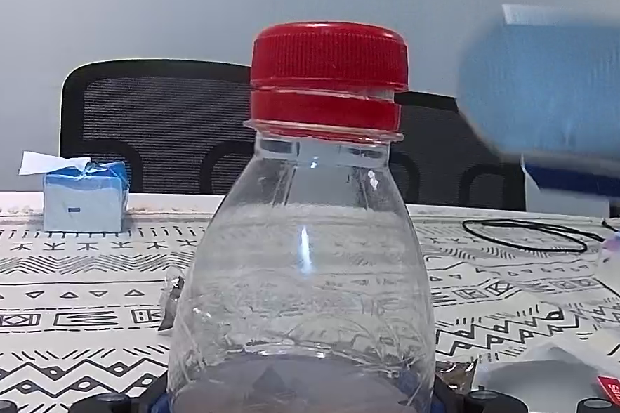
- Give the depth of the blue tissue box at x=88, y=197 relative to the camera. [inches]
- about 22.7 in
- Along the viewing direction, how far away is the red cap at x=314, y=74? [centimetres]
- about 8.9 cm
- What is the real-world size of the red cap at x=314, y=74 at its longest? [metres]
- about 0.030 m
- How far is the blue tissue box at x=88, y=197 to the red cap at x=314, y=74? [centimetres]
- about 54.8 cm
